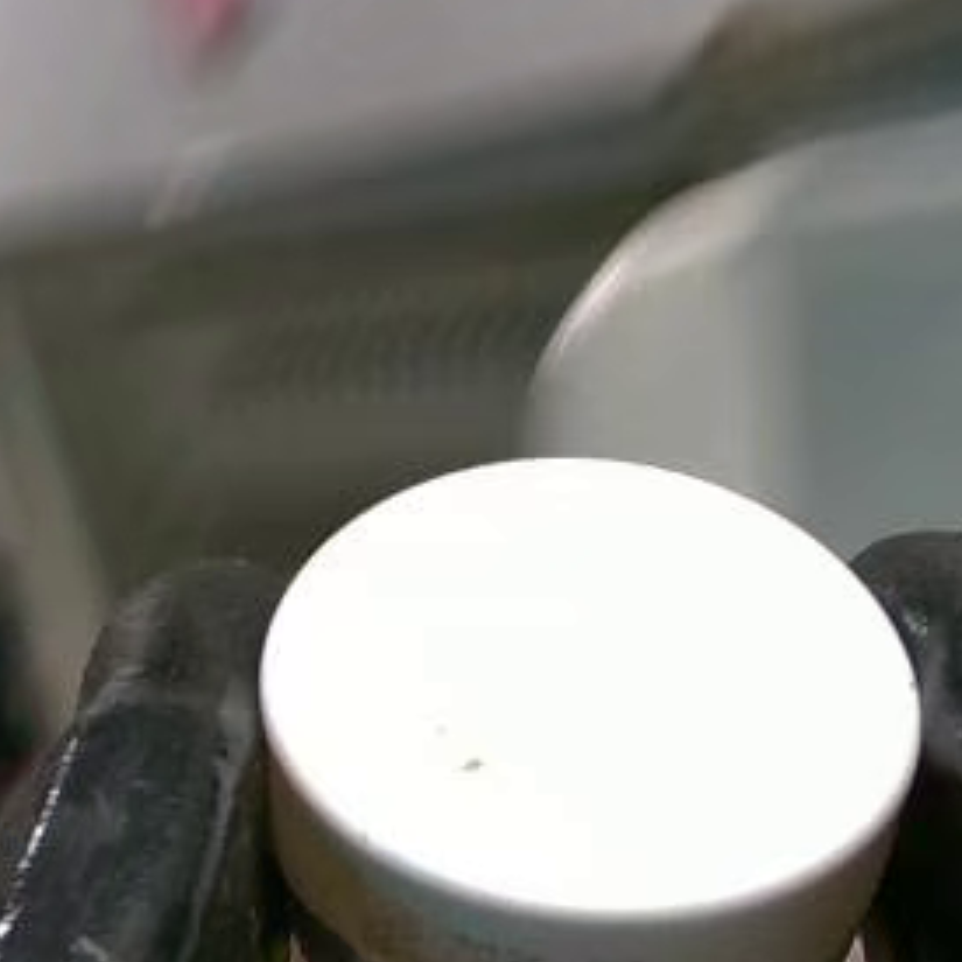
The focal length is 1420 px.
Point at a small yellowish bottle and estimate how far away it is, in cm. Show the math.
Pixel: (592, 711)
Edges: (298, 930), (847, 945)
Span in pixels = sqrt((847 - 298)^2 + (945 - 930)^2) = 549 px
Actual span ≈ 2.9 cm
Depth = focal length * actual span / span in pixels = 1420 * 2.9 / 549 = 7.5 cm
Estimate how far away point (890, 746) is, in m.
0.07
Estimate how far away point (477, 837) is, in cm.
6.8
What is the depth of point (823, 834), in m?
0.07
